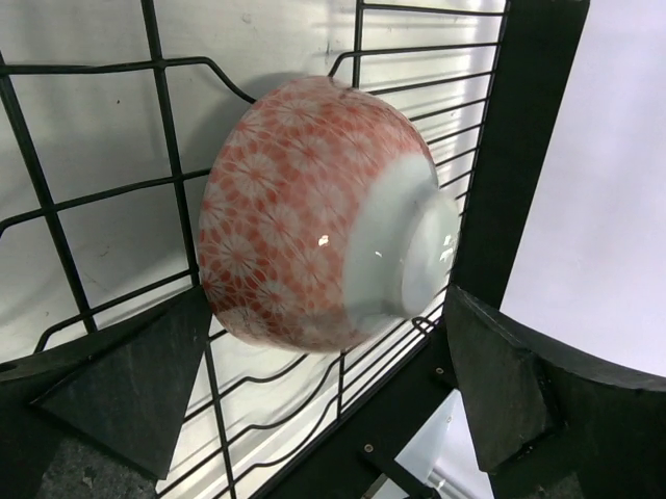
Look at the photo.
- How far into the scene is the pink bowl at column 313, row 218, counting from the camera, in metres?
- ~0.121 m
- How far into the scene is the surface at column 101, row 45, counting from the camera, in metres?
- ~0.109 m
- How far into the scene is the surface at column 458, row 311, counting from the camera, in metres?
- ~0.133 m
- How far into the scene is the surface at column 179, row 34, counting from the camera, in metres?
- ~0.123 m
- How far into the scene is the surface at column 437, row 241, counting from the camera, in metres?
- ~0.151 m
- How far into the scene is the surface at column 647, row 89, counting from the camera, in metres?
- ~0.365 m
